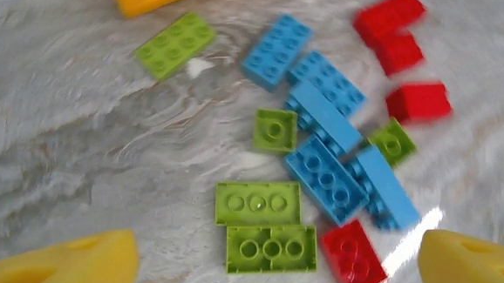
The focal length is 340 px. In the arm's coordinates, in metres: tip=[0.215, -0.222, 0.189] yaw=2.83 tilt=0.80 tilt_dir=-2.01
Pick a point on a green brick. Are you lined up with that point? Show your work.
Green brick: at (255, 248)
Where the gripper would land if lowered straight down: (249, 246)
Offset right in the image ≈ 0.005 m
Offset up in the image ≈ -0.002 m
Image right, in the arm's axes = (cos(yaw), sin(yaw)) = (cos(2.83), sin(2.83)) = (-0.952, 0.307)
Image up, in the arm's axes = (-sin(yaw), cos(yaw)) = (-0.307, -0.952)
Move = offset right · image right + offset up · image up = 0.005 · (-0.952, 0.307) + (-0.002) · (-0.307, -0.952) = (-0.004, 0.003) m
Goal = tip + move = (0.215, -0.222) + (-0.004, 0.003) = (0.211, -0.219) m
Distance to move = √((-0.004)² + 0.003²) = 0.005 m
Lined up (within 0.02 m)? 0.005 < 0.02, so yes
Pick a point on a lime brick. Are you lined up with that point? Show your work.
Lime brick: at (391, 139)
Where the gripper would land if lowered straight down: (249, 246)
Offset right in the image ≈ 0.113 m
Offset up in the image ≈ 0.080 m
Image right, in the arm's axes = (cos(yaw), sin(yaw)) = (cos(2.83), sin(2.83)) = (-0.952, 0.307)
Image up, in the arm's axes = (-sin(yaw), cos(yaw)) = (-0.307, -0.952)
Move = offset right · image right + offset up · image up = 0.113 · (-0.952, 0.307) + 0.080 · (-0.307, -0.952) = (-0.132, -0.041) m
Goal = tip + move = (0.215, -0.222) + (-0.132, -0.041) = (0.083, -0.263) m
Distance to move = √((-0.132)² + (-0.041)²) = 0.138 m
Lined up (within 0.02 m)? 0.138 ≥ 0.02, so no
